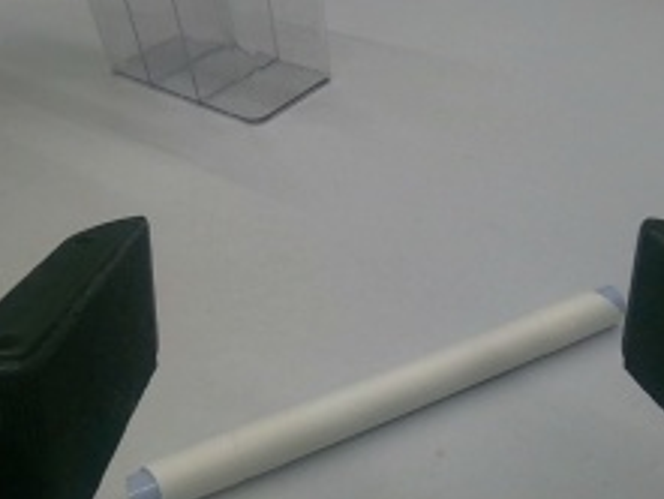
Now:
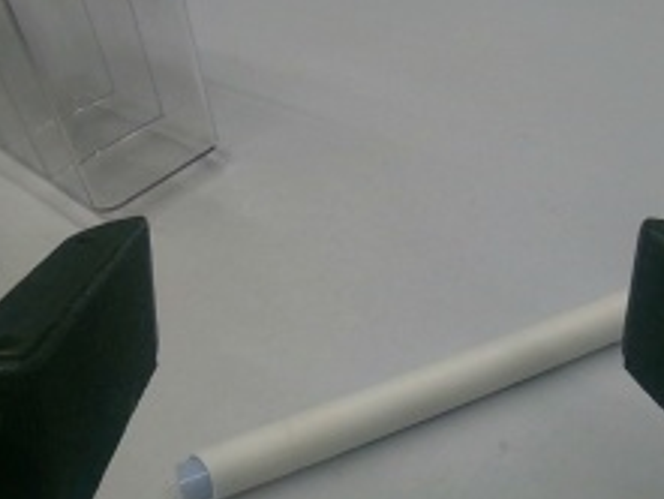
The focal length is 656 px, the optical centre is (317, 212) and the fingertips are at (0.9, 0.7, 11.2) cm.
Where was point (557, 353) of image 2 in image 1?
[507, 358]
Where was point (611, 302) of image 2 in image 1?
[570, 305]
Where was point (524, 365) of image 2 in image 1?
[480, 368]
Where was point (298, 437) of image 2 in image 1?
[246, 448]
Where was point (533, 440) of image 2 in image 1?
[476, 444]
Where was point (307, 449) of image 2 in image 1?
[255, 459]
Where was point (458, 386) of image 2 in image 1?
[406, 393]
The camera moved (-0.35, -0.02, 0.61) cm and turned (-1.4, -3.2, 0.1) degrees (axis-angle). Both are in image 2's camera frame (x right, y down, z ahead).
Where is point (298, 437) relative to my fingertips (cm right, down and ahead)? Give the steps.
In image 1: (246, 448)
Lens distortion: small
Without the rotation = (246, 448) rotated by (1.4, 3.2, -0.1) degrees = (284, 429)
Shift in x = 284 - 298 = -14 px
Pixels from centre = 284 - 317 = -33 px
Depth = (focal length × move right - pixels from centre × move ahead) / shift = (656 × (-0.35) - (-33) × 0.61) / (-14) = (-229.6 - (-20.13)) / (-14) = -209.47 / (-14) = 15.0 cm
Right of the camera = (x - centre x) × depth / focal length = (298 - 317) × 15.0 / 656 = -0.4 cm
Down from the camera = (y - centre y) × depth / focal length = (437 - 212) × 15.0 / 656 = 5.1 cm
Offset = (right, down, depth) - fingertips = (-0.4, 5.1, 15.0) - (0.9, 0.7, 11.2) = (-1.3, 4.4, 3.8) cm
Between the fingers? no
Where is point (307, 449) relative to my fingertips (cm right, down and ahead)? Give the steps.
In image 1: (255, 459)
Lens distortion: small
Without the rotation = (255, 459) rotated by (1.4, 3.2, -0.1) degrees = (293, 440)
Shift in x = 293 - 307 = -14 px
Pixels from centre = 293 - 317 = -24 px
Depth = (focal length × move right - pixels from centre × move ahead) / shift = (656 × (-0.35) - (-24) × 0.61) / (-14) = (-229.6 - (-14.64)) / (-14) = -214.96 / (-14) = 15.4 cm
Right of the camera = (x - centre x) × depth / focal length = (307 - 317) × 15.4 / 656 = -0.2 cm
Down from the camera = (y - centre y) × depth / focal length = (449 - 212) × 15.4 / 656 = 5.6 cm
Offset = (right, down, depth) - fingertips = (-0.2, 5.6, 15.4) - (0.9, 0.7, 11.2) = (-1.1, 4.9, 4.2) cm
Between the fingers? no
